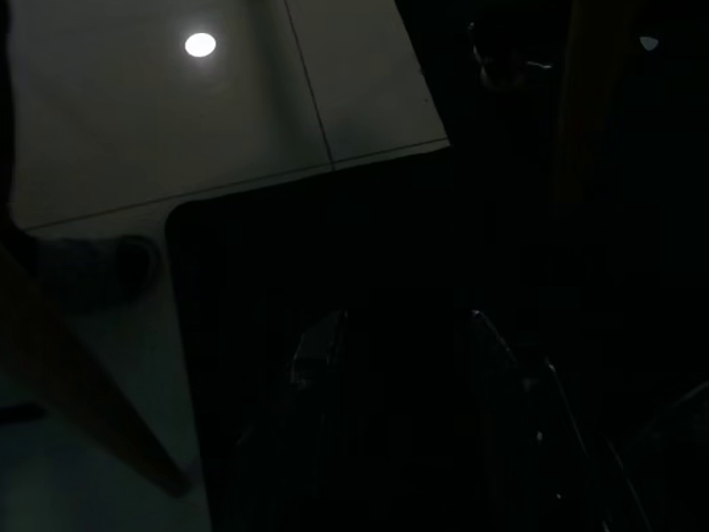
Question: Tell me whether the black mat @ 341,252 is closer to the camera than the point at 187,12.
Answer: Yes

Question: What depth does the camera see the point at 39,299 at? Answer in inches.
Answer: 11.2 inches.

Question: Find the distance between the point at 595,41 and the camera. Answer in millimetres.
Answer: 431 millimetres.

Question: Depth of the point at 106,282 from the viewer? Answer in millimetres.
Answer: Estimated at 712 millimetres.

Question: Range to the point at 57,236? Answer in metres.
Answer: It's 0.773 metres away.

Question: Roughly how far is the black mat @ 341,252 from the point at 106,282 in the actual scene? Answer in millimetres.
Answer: Best guess: 319 millimetres.

